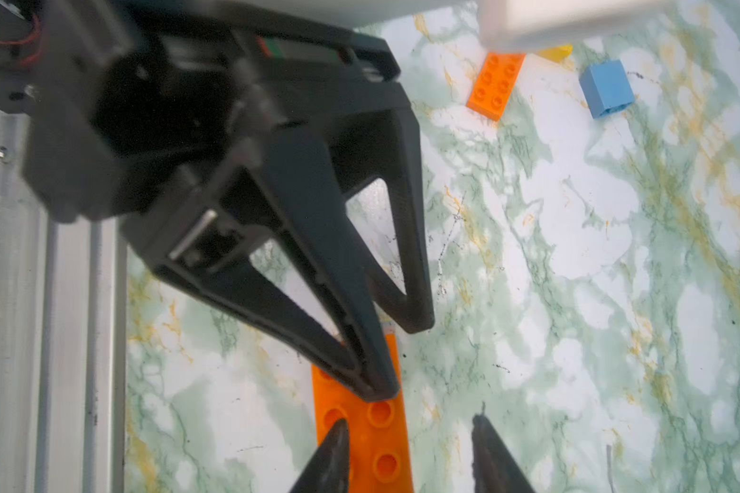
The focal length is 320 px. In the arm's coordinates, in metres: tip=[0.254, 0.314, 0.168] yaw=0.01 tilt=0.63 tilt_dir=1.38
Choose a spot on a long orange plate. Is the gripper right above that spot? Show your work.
Long orange plate: pixel (387, 465)
Spot straight below the gripper: (408, 418)
Error right in the image ≈ -0.008 m
Error up in the image ≈ -0.013 m
Image right, in the arm's axes = (cos(yaw), sin(yaw)) = (cos(0.01), sin(0.01)) = (1.000, 0.010)
Image up, in the arm's axes = (-sin(yaw), cos(yaw)) = (-0.010, 1.000)
Move = error right × image right + error up × image up = -0.008 × (1.000, 0.010) + (-0.013) × (-0.010, 1.000) = (-0.008, -0.013) m
New position = tip + move = (0.254, 0.314) + (-0.008, -0.013) = (0.246, 0.301) m
Length of the move = √((-0.008)² + (-0.013)²) = 0.015 m
Lined up (within 0.02 m)? 0.015 < 0.02, so yes
